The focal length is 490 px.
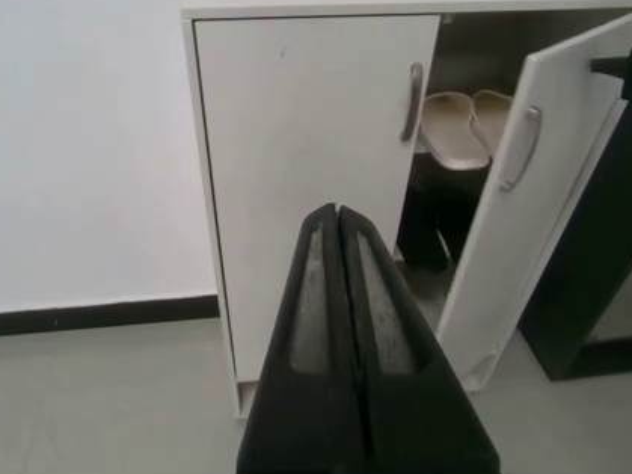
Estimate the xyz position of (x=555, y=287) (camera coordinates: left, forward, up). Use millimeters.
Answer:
(-544, 1142, -115)

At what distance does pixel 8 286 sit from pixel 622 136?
1.310 metres

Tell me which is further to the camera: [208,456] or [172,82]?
[208,456]

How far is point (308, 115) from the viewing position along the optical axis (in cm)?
60.3

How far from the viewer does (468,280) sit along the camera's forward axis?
70.4cm

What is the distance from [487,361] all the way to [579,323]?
20.9cm

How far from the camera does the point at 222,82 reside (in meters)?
0.551

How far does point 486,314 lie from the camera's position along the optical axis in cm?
85.5

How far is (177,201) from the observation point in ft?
3.353

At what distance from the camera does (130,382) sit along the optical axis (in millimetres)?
1121

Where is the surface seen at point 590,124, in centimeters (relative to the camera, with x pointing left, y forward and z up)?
(-36.8, 67.6, 15.1)

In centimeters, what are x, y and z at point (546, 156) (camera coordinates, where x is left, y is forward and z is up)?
(-29.5, 64.5, 10.4)

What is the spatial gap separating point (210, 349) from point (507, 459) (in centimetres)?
70.9

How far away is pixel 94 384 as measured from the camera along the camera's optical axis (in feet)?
3.649

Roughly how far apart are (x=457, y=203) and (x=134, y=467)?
33.40 inches

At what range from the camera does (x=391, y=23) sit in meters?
0.551

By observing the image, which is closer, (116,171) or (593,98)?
(593,98)

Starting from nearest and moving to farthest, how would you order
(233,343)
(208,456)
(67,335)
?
(233,343), (208,456), (67,335)

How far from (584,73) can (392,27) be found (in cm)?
23.1

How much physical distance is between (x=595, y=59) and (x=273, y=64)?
0.368m

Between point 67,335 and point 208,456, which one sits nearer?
point 208,456

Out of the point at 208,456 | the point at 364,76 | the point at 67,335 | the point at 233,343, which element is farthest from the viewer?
the point at 67,335

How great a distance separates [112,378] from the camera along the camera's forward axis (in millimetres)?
1124
